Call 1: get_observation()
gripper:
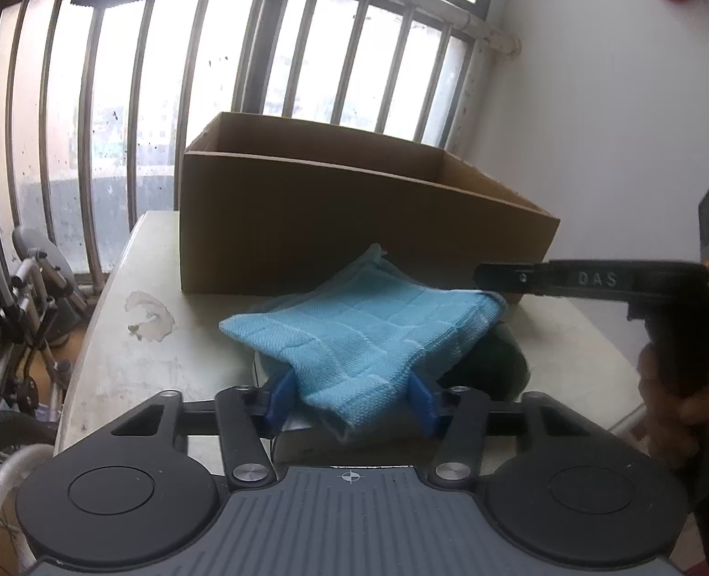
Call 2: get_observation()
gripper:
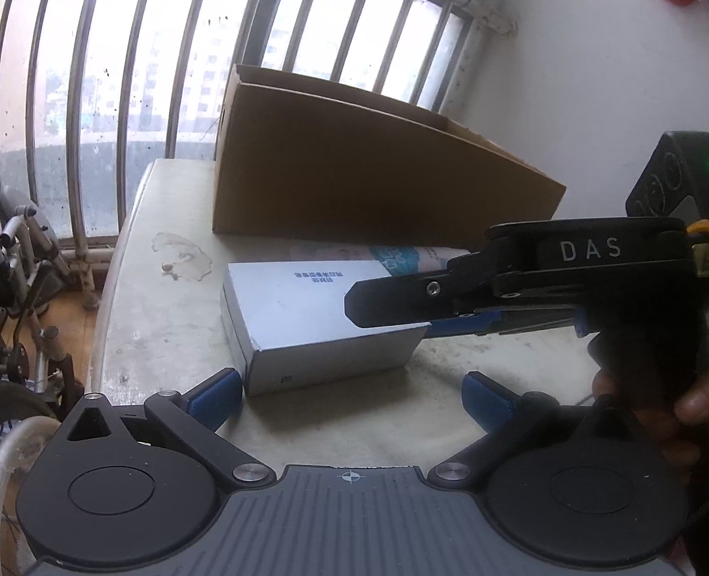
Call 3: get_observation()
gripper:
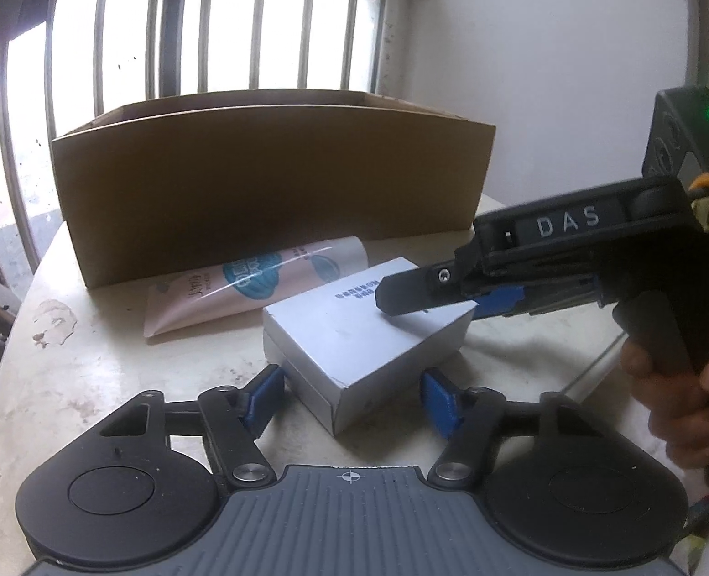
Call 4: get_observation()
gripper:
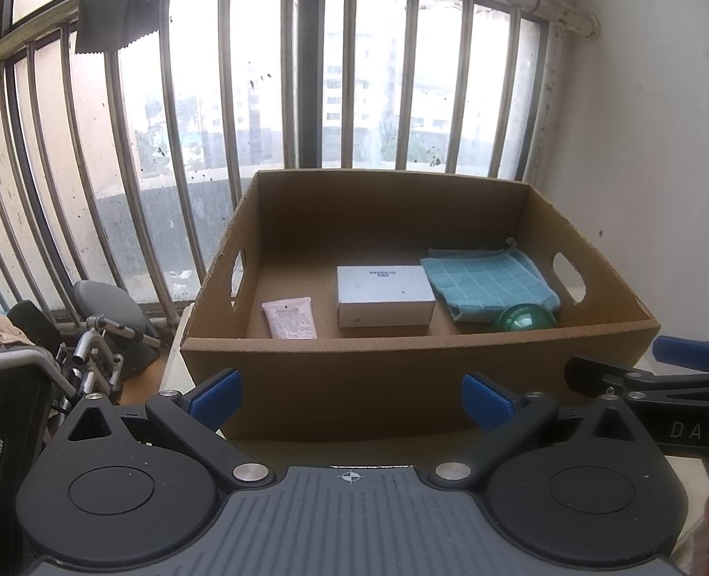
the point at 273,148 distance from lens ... 66.8 cm
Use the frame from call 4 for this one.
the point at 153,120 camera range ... 53.9 cm
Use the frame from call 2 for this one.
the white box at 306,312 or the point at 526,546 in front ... the point at 526,546
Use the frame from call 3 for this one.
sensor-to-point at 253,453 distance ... 6.8 cm
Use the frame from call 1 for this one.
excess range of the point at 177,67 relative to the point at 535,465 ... 54.1 cm
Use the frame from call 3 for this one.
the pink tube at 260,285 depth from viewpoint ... 19.1 cm
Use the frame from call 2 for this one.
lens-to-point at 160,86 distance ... 54.5 cm
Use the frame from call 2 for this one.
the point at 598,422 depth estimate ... 7.0 cm
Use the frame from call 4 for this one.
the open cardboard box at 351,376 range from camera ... 21.6 cm
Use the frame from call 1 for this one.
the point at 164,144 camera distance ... 69.7 cm
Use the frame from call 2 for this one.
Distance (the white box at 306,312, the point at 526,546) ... 12.0 cm
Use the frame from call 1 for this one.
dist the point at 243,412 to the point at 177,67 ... 85.6 cm
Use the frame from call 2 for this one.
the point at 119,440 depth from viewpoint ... 6.1 cm
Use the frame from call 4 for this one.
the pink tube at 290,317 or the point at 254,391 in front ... the point at 254,391
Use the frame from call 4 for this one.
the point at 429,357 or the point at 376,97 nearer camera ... the point at 429,357
